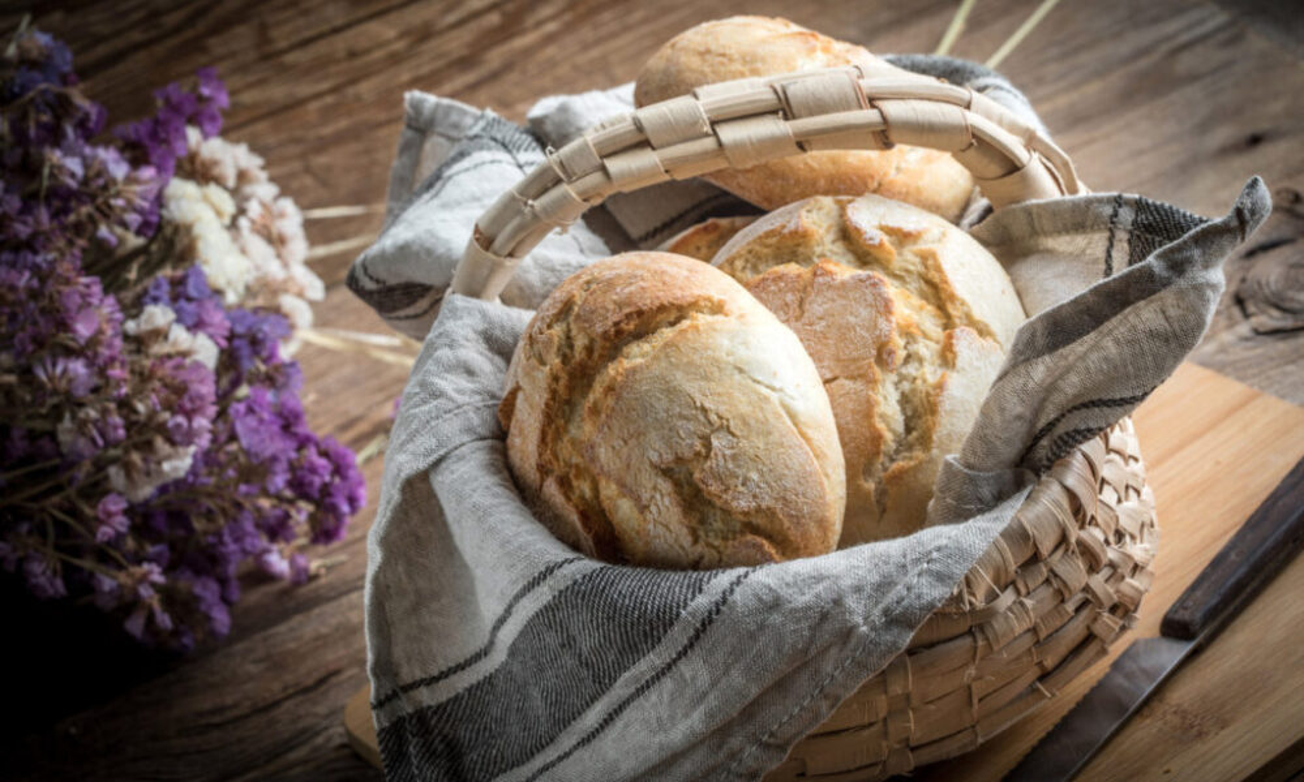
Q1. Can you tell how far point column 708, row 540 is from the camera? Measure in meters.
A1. 0.552 meters.

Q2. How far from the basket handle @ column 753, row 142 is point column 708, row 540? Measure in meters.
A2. 0.127 meters.

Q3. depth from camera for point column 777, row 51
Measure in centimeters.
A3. 66.4 centimeters.

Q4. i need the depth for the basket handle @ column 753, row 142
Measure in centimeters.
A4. 58.7 centimeters.

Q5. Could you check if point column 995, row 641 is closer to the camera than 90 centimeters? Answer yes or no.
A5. Yes.

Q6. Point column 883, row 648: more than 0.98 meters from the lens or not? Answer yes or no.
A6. No.

